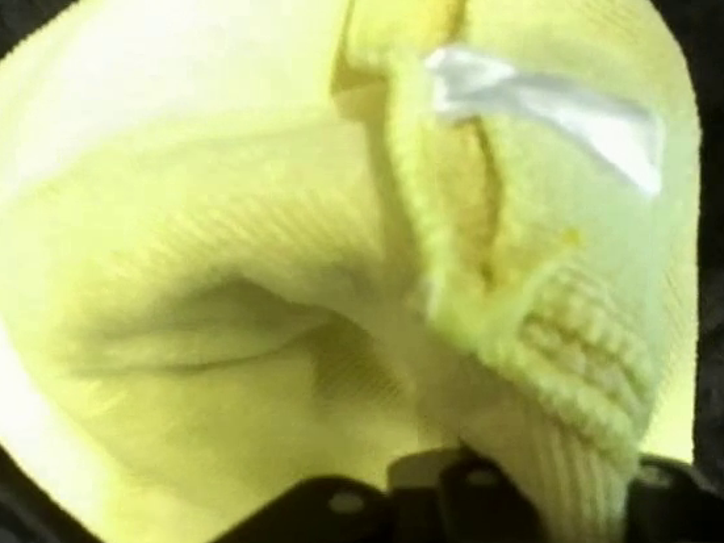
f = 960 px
Input: Camera-to-yellow cloth @ (203,208) range (centimeters)?
Output: 14.2
Input: Is the distance from the camera to the surface at (97,108) greater than the distance to the surface at (626,321)?
Output: yes
Input: 20 centimetres: is the surface at (586,189) farther than that from the camera?
Output: no
Input: From the viewpoint of this shot, is the surface at (566,535) under 23 centimetres away?
Output: yes
Input: Work out how far the surface at (609,425) is from the camera's viewpoint. Answer in centimeters.
Output: 12.6
Input: The surface at (183,80) — depth (centimeters)?
Output: 15.4
Input: At what distance from the camera does the surface at (612,400) appear (centimeters)?
Output: 12.9
